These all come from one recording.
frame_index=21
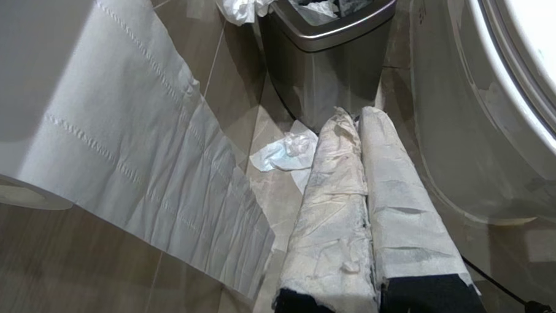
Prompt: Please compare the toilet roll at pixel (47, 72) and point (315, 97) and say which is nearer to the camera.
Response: The toilet roll at pixel (47, 72).

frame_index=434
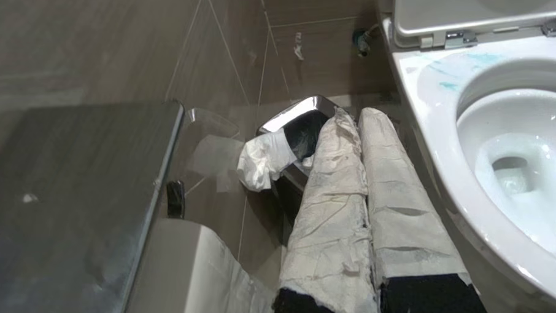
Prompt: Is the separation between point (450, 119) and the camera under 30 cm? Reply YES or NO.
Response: NO.

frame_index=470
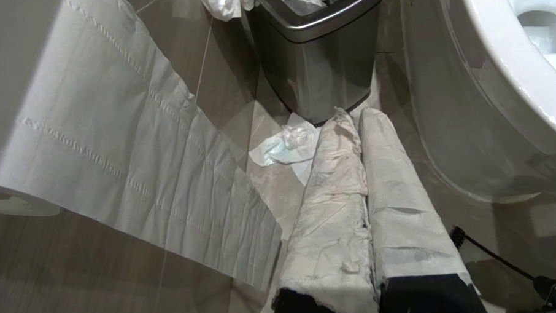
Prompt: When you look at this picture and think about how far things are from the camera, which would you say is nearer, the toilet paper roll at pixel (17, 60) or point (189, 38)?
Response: The toilet paper roll at pixel (17, 60).

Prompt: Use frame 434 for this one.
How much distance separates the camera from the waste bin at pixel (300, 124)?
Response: Roughly 86.0 cm.

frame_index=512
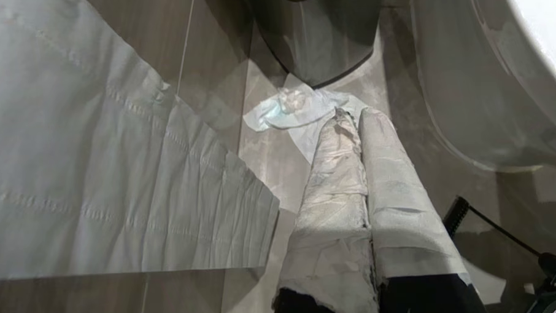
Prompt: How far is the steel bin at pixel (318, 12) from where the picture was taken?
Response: Roughly 53.9 cm.

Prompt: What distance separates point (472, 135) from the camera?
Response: Roughly 62.1 cm.

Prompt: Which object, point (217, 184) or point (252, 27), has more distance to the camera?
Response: Point (252, 27).

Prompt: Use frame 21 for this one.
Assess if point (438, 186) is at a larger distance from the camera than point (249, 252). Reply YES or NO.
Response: YES.

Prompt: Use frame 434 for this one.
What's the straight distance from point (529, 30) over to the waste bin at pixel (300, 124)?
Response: Roughly 46.3 cm.

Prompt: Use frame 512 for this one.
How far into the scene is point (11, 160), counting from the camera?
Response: Roughly 13.1 cm.

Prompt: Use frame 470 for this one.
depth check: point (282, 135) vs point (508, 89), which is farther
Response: Point (282, 135).

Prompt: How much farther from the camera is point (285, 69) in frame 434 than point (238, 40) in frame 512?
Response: 50.6 cm.

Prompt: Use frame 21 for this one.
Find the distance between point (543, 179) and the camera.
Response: Roughly 37.3 cm.

